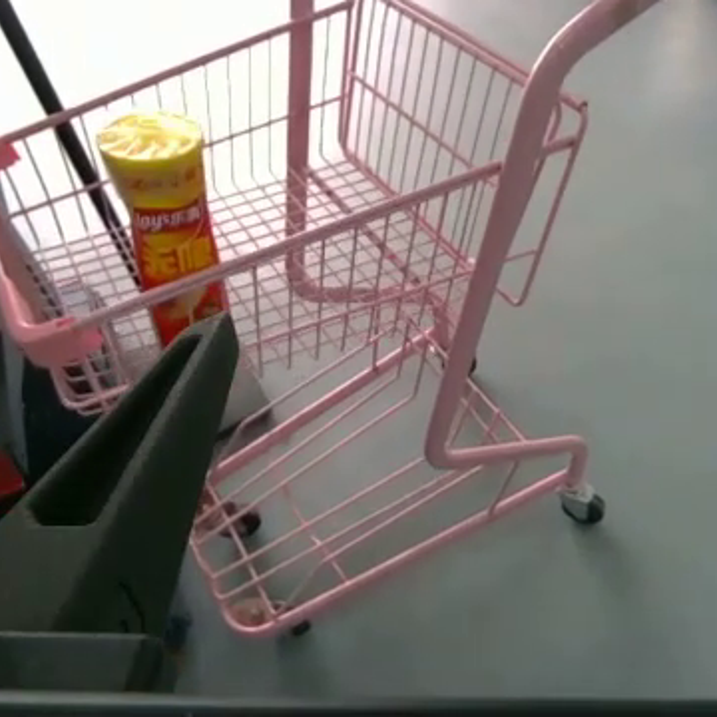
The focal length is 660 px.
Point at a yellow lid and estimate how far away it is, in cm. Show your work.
Position in the image: (146, 138)
Opposite edges: (98, 138), (202, 138)
Span in the image = 202 − 98 = 104 px
True span ≈ 6.7 cm
Distance from the camera = focal length × true span / span in the image = 660 × 6.7 / 104 = 42.5 cm
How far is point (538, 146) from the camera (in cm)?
50.1
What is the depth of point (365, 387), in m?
1.267
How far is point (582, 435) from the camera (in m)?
1.229
